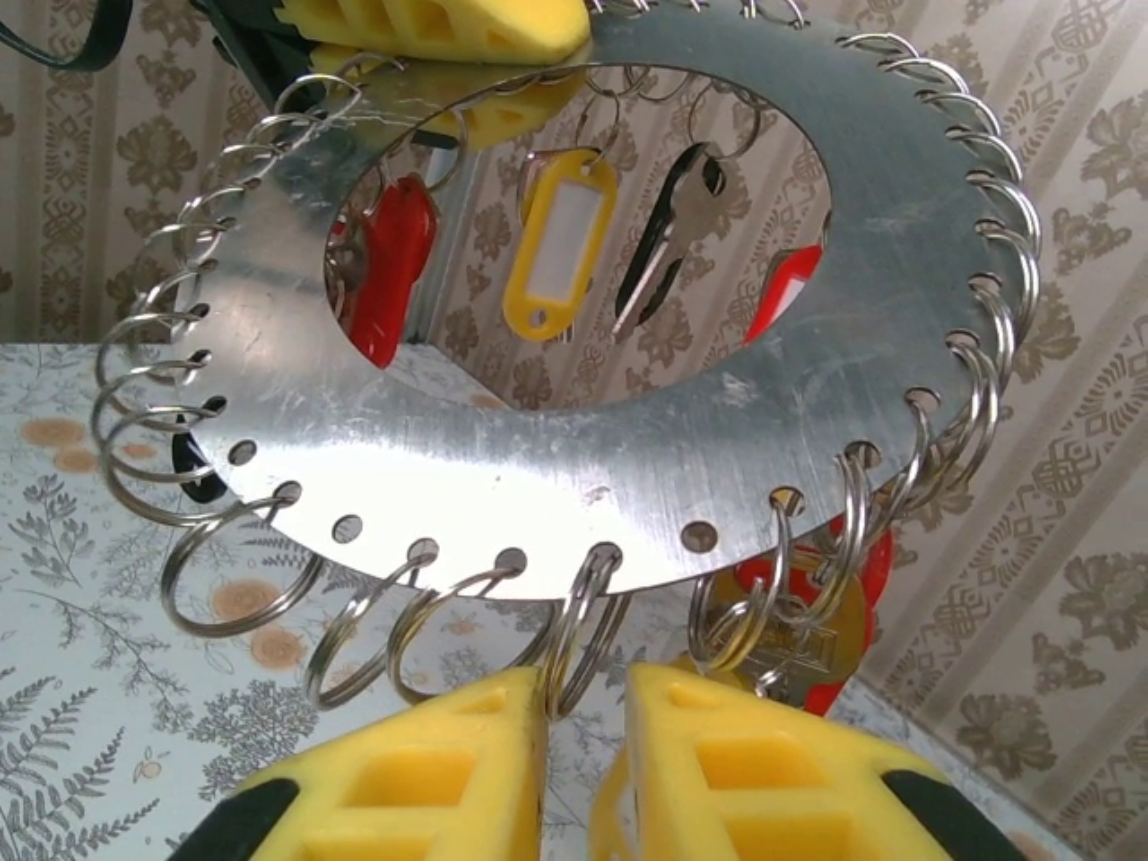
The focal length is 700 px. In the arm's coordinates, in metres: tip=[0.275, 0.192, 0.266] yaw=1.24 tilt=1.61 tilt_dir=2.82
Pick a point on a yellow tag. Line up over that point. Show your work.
Yellow tag: at (576, 189)
Spot straight below the gripper: (588, 696)
Gap right in the picture: about -0.020 m
Gap up in the picture: about 0.110 m
Picture right, in the arm's axes = (cos(yaw), sin(yaw)) = (cos(1.24), sin(1.24)) = (0.325, 0.946)
Picture up, in the arm's axes = (-sin(yaw), cos(yaw)) = (-0.946, 0.325)
Move = gap right * picture right + gap up * picture up = -0.020 * (0.325, 0.946) + 0.110 * (-0.946, 0.325) = (-0.111, 0.017) m
New position = tip + move = (0.275, 0.192) + (-0.111, 0.017) = (0.164, 0.209) m
Distance to move = sqrt((-0.111)^2 + 0.017^2) = 0.112 m
Lined up already (within 0.02 m)? 0.112 >= 0.02, so no
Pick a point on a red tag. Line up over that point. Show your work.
Red tag: at (400, 234)
Spot straight below the gripper: (588, 696)
Gap right in the picture: about -0.055 m
Gap up in the picture: about 0.091 m
Picture right, in the arm's axes = (cos(yaw), sin(yaw)) = (cos(1.24), sin(1.24)) = (0.325, 0.946)
Picture up, in the arm's axes = (-sin(yaw), cos(yaw)) = (-0.946, 0.325)
Move = gap right * picture right + gap up * picture up = -0.055 * (0.325, 0.946) + 0.091 * (-0.946, 0.325) = (-0.104, -0.022) m
New position = tip + move = (0.275, 0.192) + (-0.104, -0.022) = (0.171, 0.170) m
Distance to move = sqrt((-0.104)^2 + (-0.022)^2) = 0.106 m
Lined up already (within 0.02 m)? 0.106 >= 0.02, so no
